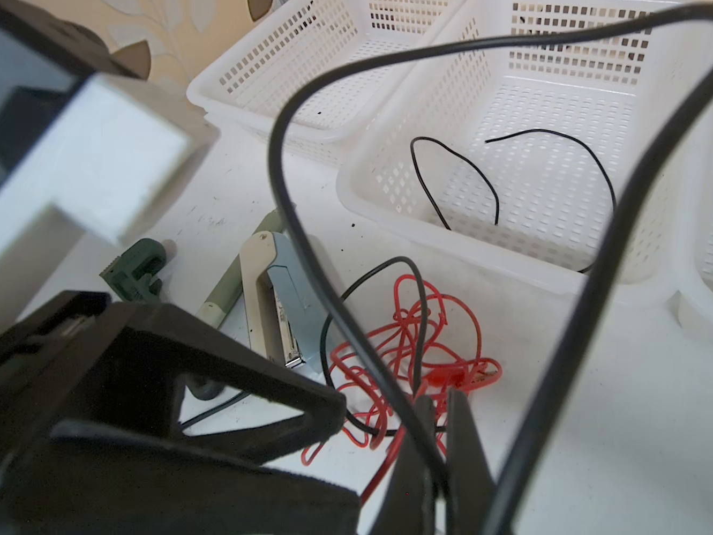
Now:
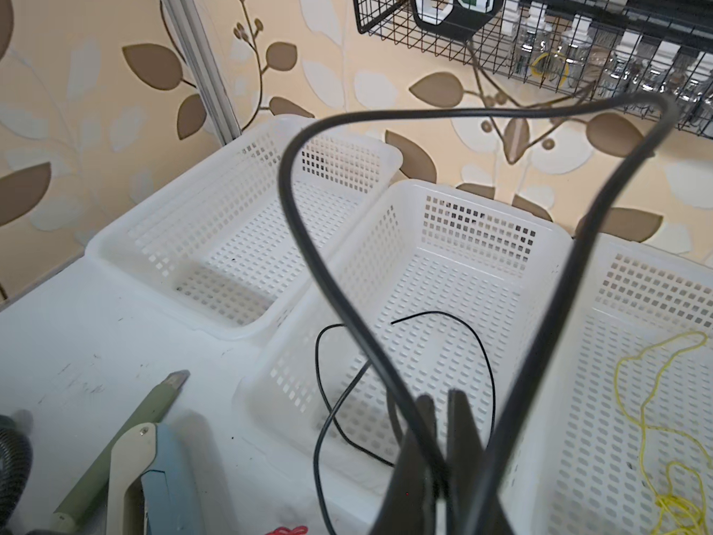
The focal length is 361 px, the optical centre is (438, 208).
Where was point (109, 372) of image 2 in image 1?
[227, 209]
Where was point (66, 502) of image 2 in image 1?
[212, 295]
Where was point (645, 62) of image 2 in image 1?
out of view
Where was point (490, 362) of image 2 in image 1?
[605, 168]
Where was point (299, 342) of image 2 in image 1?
[391, 141]
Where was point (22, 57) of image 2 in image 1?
out of view
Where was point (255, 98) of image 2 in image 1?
out of view
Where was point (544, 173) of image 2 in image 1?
out of view
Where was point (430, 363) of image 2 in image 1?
[535, 173]
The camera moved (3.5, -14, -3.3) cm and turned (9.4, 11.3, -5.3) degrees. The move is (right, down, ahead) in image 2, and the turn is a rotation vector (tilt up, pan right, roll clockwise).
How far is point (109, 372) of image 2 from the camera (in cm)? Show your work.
Same point in image 1: (227, 209)
Lens distortion: small, but non-square pixels can throw off triangulation
Estimated depth ~ 42.7 cm
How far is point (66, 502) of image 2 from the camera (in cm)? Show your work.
Same point in image 1: (212, 295)
Lens distortion: small, but non-square pixels can throw off triangulation
Estimated depth ~ 33.1 cm
